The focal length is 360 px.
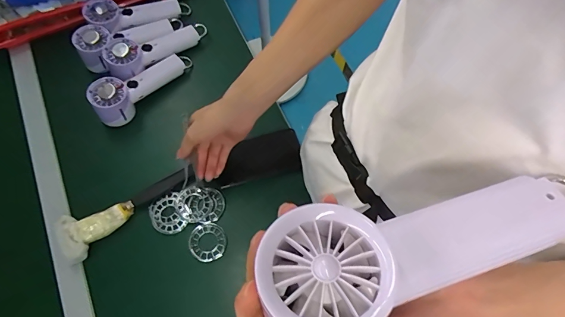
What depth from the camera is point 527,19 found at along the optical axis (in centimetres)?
17.2

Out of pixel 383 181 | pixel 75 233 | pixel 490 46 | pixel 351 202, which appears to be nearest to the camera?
pixel 490 46

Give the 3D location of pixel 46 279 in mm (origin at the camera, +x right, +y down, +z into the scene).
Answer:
(-436, 225, 663)

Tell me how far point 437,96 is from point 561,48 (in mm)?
70

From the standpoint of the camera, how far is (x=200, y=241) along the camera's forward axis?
568mm

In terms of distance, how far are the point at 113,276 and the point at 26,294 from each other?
21.8 centimetres

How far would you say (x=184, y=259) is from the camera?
1.923 ft

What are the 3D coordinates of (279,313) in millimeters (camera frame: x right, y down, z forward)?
(-1, 63, 146)

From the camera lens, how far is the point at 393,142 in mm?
276

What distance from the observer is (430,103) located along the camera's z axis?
0.236m

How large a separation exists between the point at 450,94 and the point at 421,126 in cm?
3.3

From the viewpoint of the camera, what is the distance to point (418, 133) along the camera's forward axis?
25.4 cm

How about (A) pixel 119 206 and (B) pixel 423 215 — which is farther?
(A) pixel 119 206

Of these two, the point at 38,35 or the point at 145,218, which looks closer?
the point at 145,218

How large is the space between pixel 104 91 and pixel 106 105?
0.026 meters

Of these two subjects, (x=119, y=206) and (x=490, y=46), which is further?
(x=119, y=206)

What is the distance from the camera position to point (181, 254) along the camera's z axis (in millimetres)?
584

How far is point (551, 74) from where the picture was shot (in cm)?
17.8

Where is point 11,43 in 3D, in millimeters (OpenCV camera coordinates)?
(-526, -224, 695)

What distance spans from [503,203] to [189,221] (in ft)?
1.567

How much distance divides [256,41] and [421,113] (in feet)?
4.993

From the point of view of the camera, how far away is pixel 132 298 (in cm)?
56.7

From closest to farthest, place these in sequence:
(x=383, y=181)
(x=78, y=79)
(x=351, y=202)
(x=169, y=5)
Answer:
(x=383, y=181) → (x=351, y=202) → (x=78, y=79) → (x=169, y=5)
